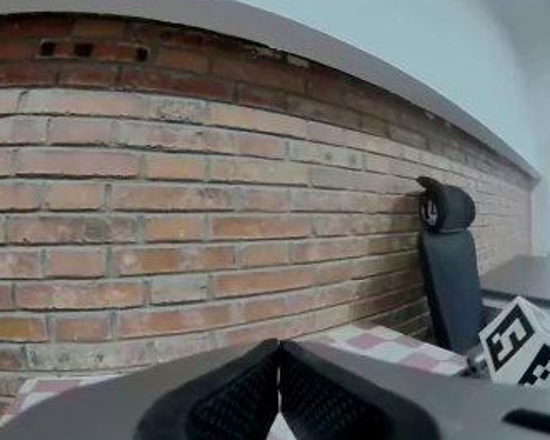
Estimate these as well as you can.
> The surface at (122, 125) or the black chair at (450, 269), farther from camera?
the black chair at (450, 269)
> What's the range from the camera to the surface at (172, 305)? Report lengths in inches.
17.5 inches
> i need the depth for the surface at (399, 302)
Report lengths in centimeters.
74.1 centimeters
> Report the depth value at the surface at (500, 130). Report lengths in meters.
0.973 meters
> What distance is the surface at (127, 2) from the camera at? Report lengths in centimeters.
32.6 centimeters
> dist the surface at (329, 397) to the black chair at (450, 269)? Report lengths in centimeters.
70.5 centimeters
